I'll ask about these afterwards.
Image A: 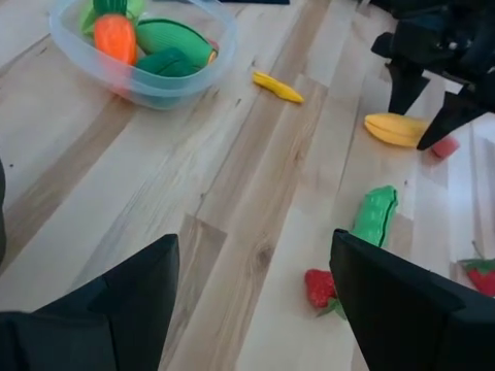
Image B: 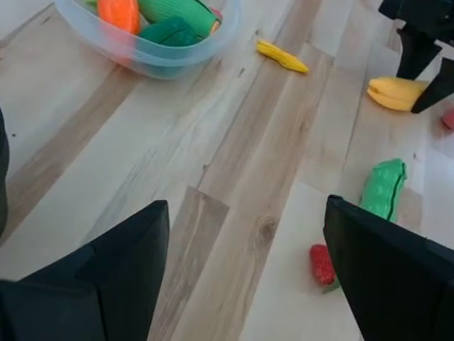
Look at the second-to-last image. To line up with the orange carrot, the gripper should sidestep left.
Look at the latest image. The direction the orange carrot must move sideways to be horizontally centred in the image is right.
